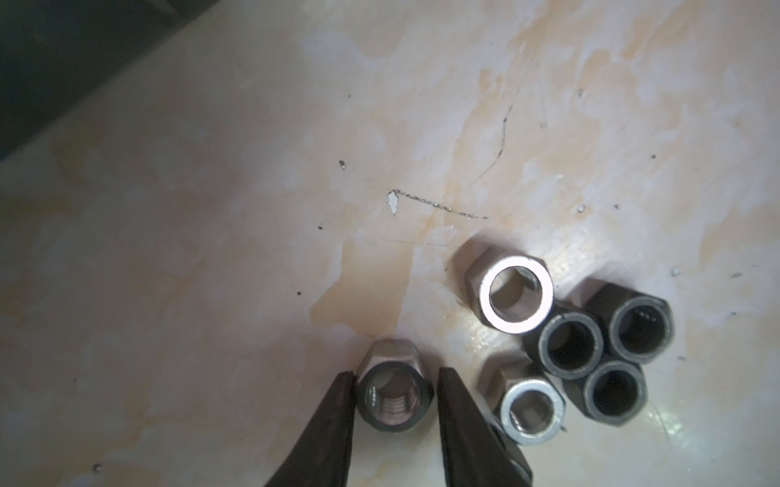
(1) tool tip to the silver hex nut near (x=394, y=391), distance please
Solution: 5 millimetres
